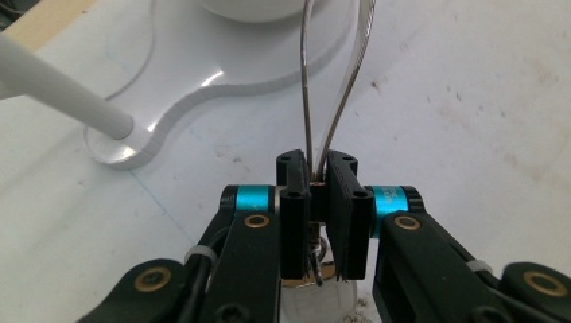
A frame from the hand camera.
| the spot at (411, 140) depth (from camera) | 199 mm |
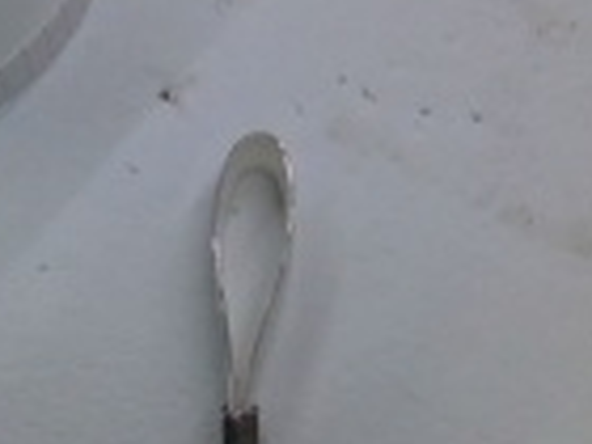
| the spot at (336, 361) depth (from camera) | 238 mm |
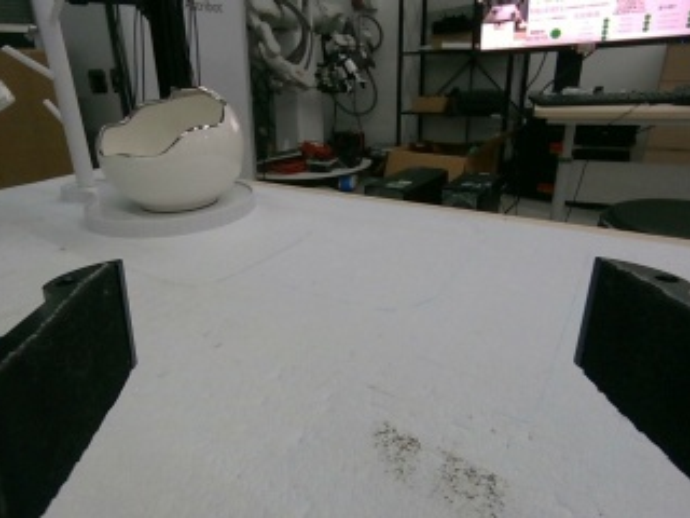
| the spot at (233, 421) depth (from camera) | 186 mm |
